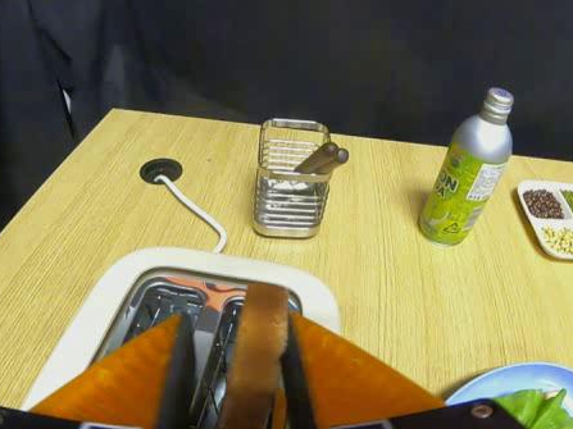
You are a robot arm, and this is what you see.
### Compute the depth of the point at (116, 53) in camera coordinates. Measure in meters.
0.735 meters

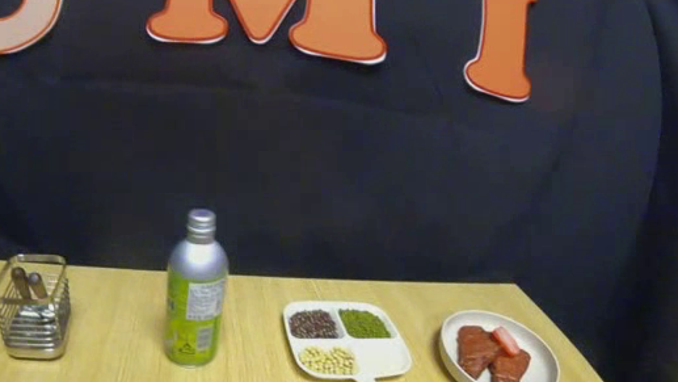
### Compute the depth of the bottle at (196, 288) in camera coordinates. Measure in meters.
0.399 meters

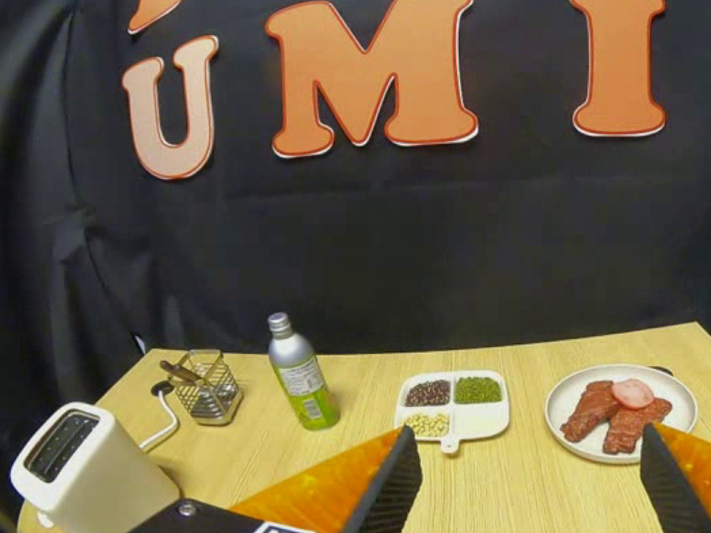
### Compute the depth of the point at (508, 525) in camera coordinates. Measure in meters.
0.376 meters

